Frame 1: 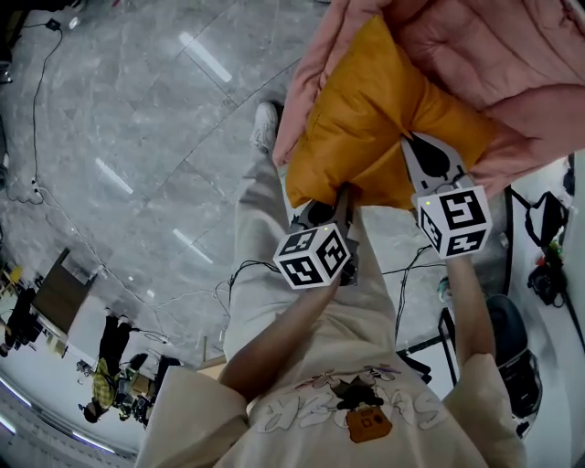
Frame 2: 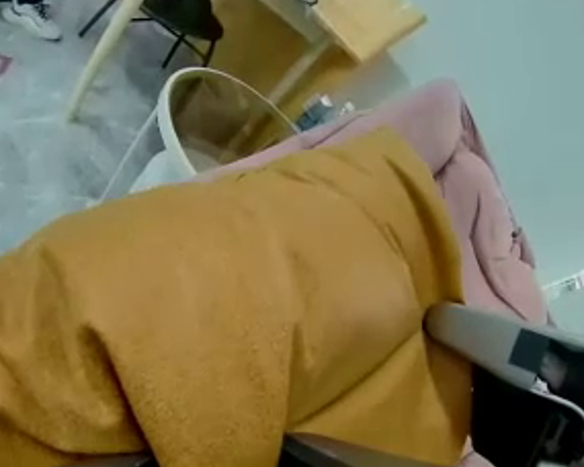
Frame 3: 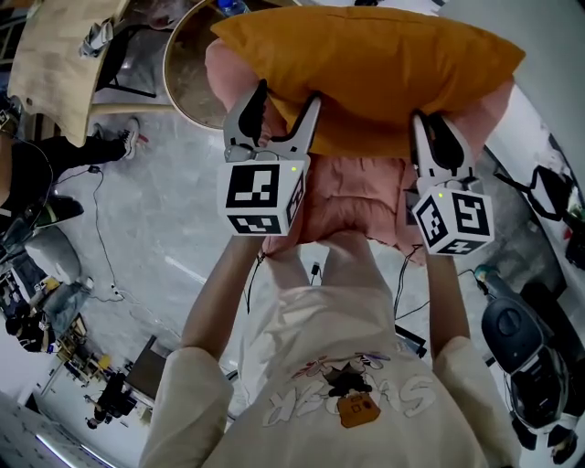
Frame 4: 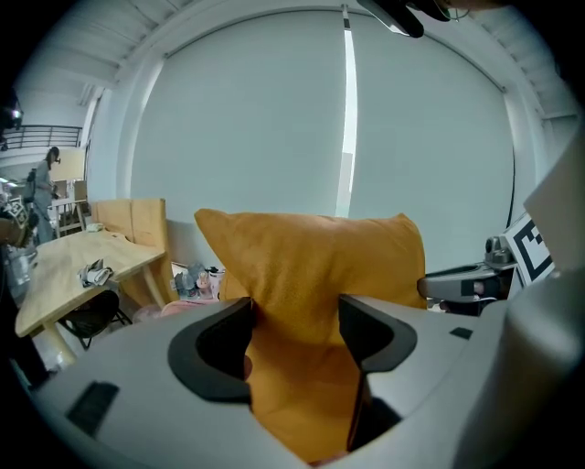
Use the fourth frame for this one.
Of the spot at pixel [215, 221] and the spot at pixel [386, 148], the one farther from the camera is the spot at pixel [386, 148].
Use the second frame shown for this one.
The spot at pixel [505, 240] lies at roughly 516 millimeters from the camera.
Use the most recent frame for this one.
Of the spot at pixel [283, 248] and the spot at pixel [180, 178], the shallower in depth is the spot at pixel [283, 248].
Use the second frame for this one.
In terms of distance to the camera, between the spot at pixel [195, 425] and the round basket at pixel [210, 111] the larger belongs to the round basket at pixel [210, 111].
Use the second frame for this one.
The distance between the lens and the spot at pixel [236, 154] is 1317 millimeters.
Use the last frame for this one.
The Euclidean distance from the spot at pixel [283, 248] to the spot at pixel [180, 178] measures 1048 millimeters.
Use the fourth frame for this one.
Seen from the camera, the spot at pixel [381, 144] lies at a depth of 521 millimeters.
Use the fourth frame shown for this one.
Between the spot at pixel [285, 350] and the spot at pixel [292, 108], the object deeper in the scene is the spot at pixel [292, 108].
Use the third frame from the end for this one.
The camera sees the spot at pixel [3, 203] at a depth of 608 millimeters.
